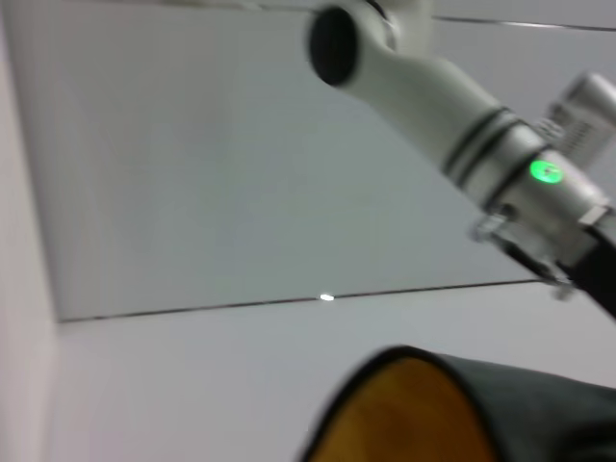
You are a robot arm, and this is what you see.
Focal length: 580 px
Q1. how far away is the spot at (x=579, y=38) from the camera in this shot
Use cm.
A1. 74.7 cm, roughly.

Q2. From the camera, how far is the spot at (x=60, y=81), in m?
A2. Approximately 0.631 m.

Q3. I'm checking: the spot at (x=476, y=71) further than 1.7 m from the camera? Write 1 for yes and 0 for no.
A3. 0

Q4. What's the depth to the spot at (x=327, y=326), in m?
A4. I'd say 0.806 m.

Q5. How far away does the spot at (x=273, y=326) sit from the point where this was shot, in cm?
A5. About 79.6 cm from the camera.

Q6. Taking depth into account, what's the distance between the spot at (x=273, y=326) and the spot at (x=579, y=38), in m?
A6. I'd say 0.545 m.

